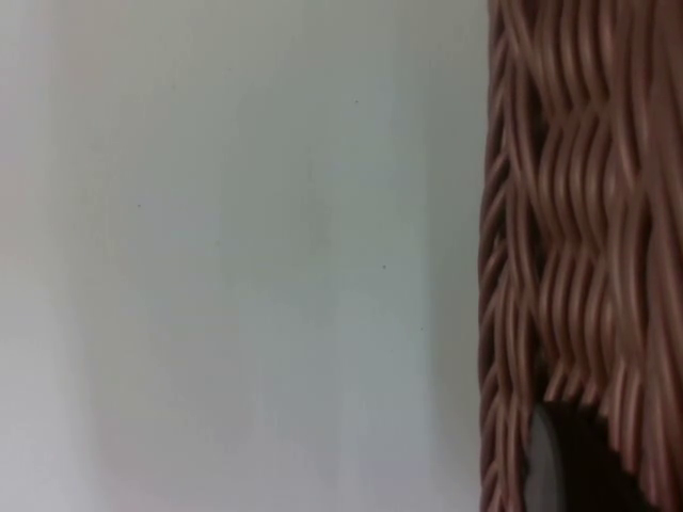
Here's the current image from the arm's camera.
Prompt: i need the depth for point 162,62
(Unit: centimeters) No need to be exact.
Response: 22 cm.

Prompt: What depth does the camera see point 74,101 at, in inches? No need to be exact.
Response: 8 in.

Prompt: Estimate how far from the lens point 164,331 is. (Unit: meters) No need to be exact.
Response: 0.23 m.

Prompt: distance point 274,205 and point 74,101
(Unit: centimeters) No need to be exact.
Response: 7 cm.

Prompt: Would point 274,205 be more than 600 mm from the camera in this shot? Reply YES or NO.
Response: NO.

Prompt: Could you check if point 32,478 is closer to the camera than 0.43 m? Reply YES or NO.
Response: YES.

